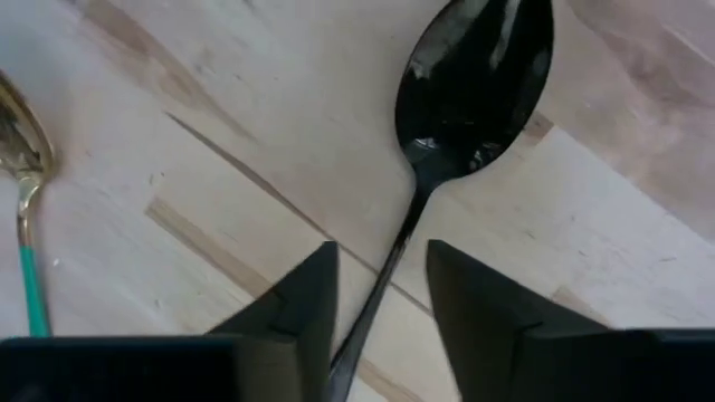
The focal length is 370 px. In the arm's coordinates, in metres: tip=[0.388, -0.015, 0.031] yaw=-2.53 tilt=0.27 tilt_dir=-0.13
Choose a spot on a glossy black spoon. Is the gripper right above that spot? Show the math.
Glossy black spoon: at (475, 77)
Where the gripper would land: (399, 229)
Error right in the picture ≈ 0.023 m
Error up in the picture ≈ 0.056 m
Picture right, in the arm's axes = (cos(yaw), sin(yaw)) = (cos(-2.53), sin(-2.53)) = (-0.819, -0.574)
Picture up, in the arm's axes = (-sin(yaw), cos(yaw)) = (0.574, -0.819)
Move = error right · picture right + error up · picture up = 0.023 · (-0.819, -0.574) + 0.056 · (0.574, -0.819) = (0.013, -0.059) m
New position = tip + move = (0.388, -0.015) + (0.013, -0.059) = (0.401, -0.074) m
Length of the move = √(0.013² + (-0.059)²) = 0.060 m
Lined up (within 0.02 m)? 0.060 ≥ 0.02, so no
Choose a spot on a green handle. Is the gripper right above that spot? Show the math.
Green handle: at (34, 293)
Where the gripper would land: (399, 229)
Error right in the picture ≈ -0.173 m
Error up in the picture ≈ -0.038 m
Picture right, in the arm's axes = (cos(yaw), sin(yaw)) = (cos(-2.53), sin(-2.53)) = (-0.819, -0.574)
Picture up, in the arm's axes = (-sin(yaw), cos(yaw)) = (0.574, -0.819)
Move = error right · picture right + error up · picture up = -0.173 · (-0.819, -0.574) + (-0.038) · (0.574, -0.819) = (0.120, 0.130) m
New position = tip + move = (0.388, -0.015) + (0.120, 0.130) = (0.508, 0.115) m
Length of the move = √(0.120² + 0.130²) = 0.177 m
Lined up (within 0.02 m)? 0.177 ≥ 0.02, so no
